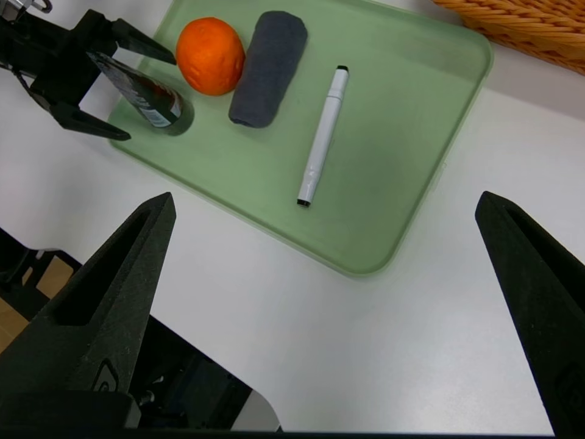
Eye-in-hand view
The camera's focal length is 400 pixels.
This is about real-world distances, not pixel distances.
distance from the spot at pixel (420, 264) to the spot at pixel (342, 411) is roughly 15.4cm
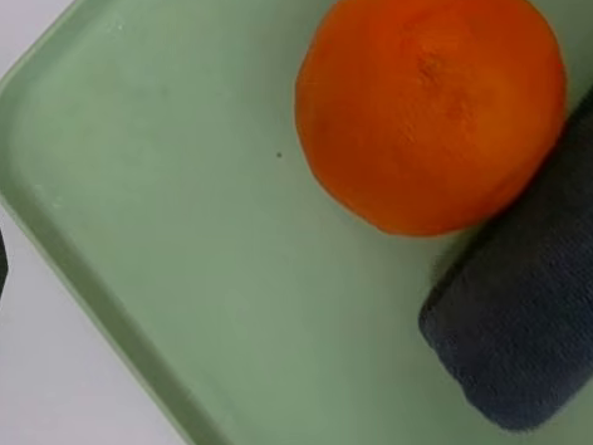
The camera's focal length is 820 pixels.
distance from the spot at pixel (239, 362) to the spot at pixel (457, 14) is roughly 14.0cm
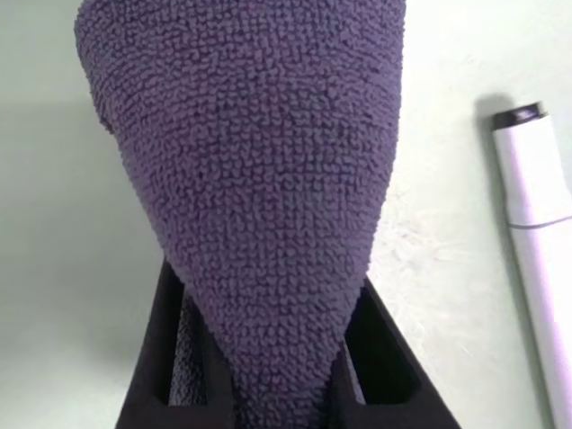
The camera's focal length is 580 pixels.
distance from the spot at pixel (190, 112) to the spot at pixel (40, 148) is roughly 10.7cm
